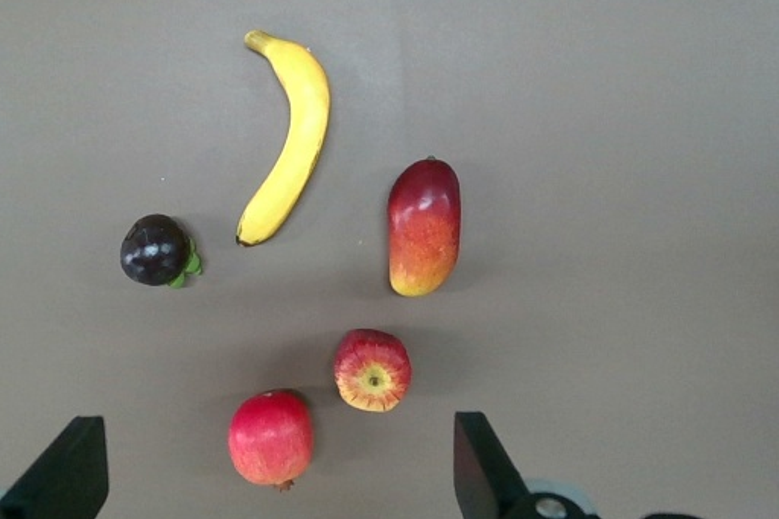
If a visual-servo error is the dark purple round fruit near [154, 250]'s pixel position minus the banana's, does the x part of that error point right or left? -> Left
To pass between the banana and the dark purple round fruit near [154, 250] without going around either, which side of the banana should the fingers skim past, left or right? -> Left
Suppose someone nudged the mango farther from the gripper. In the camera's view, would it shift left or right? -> Right
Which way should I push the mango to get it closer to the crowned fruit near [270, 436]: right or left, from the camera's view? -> Left
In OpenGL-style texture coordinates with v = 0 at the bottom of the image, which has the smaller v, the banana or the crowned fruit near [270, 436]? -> The crowned fruit
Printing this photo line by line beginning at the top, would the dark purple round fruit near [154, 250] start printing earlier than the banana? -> No
